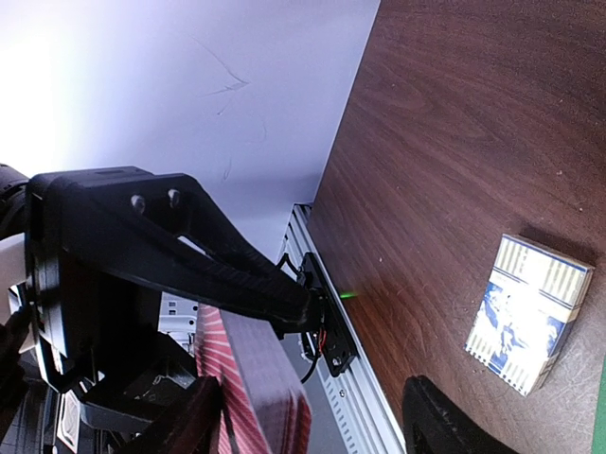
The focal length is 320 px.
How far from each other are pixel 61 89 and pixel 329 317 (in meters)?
0.540

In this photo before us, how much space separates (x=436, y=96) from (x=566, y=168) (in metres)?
0.153

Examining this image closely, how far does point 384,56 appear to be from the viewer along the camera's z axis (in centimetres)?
35.6

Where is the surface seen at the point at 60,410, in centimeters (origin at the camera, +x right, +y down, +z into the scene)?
(-338.7, 254.9, 295.8)

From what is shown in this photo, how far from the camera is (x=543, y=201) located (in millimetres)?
175

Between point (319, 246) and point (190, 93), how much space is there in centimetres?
31.1

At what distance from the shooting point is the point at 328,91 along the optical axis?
480 mm

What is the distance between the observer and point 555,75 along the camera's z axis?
159mm

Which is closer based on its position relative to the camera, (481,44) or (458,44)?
(481,44)

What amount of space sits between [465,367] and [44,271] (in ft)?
0.919

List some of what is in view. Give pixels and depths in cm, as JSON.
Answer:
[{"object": "card box", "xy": [529, 313], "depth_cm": 16.2}]

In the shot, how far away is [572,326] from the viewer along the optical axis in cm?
14.6

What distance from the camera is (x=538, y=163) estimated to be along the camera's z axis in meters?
0.180

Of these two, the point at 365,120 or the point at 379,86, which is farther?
the point at 365,120

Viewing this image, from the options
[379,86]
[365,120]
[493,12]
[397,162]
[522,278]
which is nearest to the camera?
[522,278]

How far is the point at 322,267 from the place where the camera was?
48.9 centimetres

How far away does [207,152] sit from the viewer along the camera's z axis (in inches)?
19.90

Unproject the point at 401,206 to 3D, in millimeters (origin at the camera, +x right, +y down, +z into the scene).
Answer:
(98, -19, 324)
